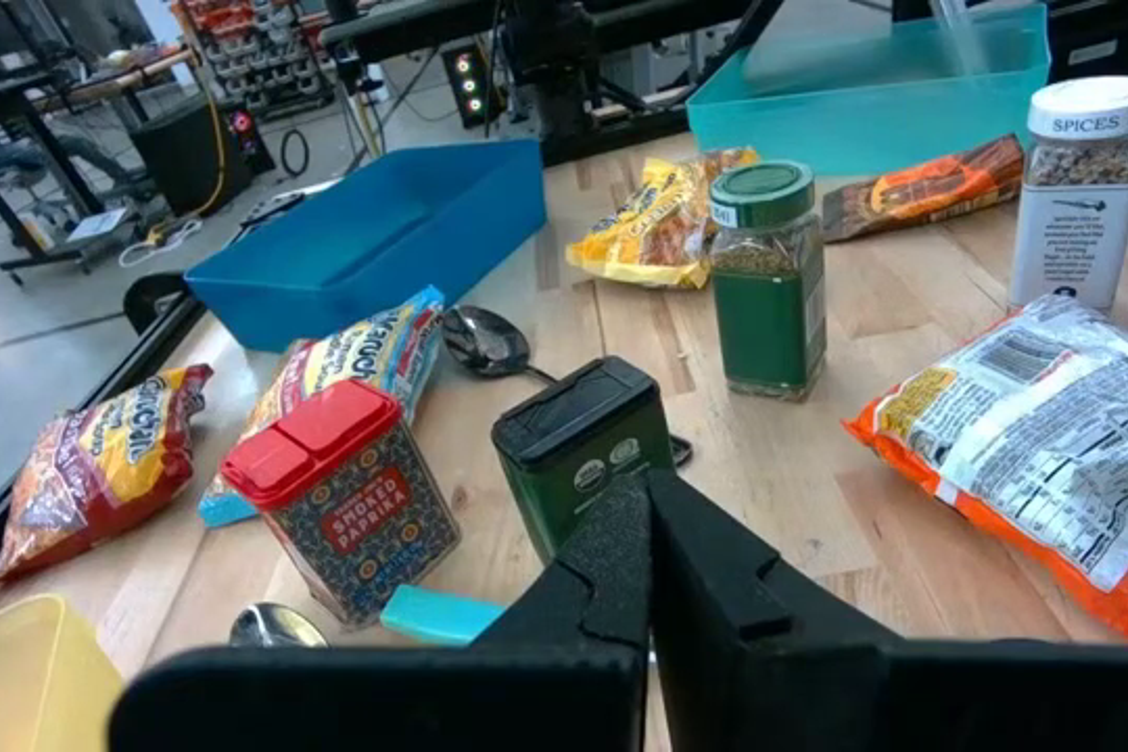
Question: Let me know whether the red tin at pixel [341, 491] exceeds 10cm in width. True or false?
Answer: False

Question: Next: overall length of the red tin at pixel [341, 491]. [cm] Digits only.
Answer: 8.9

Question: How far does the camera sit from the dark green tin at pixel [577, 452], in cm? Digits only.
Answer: 22.9

